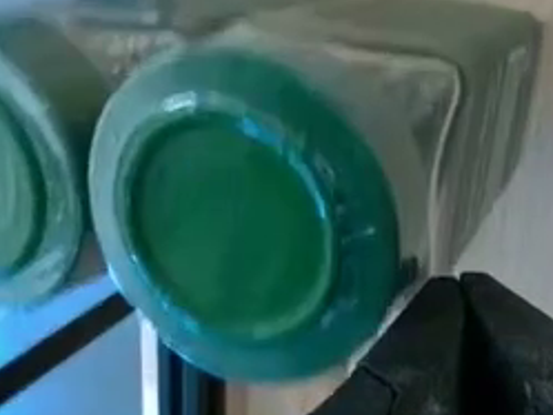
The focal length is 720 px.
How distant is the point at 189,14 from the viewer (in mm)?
128

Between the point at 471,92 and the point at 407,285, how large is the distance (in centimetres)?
3.6

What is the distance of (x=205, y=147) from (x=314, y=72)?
0.02 m

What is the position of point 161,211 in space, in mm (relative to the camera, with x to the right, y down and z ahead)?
(-14, 0, 93)

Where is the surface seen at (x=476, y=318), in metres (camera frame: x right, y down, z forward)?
(0.024, 0.014, 0.086)

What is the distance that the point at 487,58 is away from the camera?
4.72 inches

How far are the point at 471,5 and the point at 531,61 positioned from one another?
0.02 metres

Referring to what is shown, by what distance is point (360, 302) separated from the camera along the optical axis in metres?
0.09

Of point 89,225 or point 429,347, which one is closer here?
point 429,347

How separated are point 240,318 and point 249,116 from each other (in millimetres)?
27

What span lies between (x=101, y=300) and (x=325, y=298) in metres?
0.15

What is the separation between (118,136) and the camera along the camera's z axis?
9.1cm

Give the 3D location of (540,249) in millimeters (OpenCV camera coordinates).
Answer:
(68, 11, 178)

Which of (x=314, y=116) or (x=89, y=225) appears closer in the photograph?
(x=314, y=116)

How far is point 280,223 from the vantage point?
3.38 inches

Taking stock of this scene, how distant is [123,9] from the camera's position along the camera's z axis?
125mm

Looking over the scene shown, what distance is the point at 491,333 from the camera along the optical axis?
0.08m

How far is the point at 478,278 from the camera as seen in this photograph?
99 millimetres

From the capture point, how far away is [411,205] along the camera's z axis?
8.7 centimetres
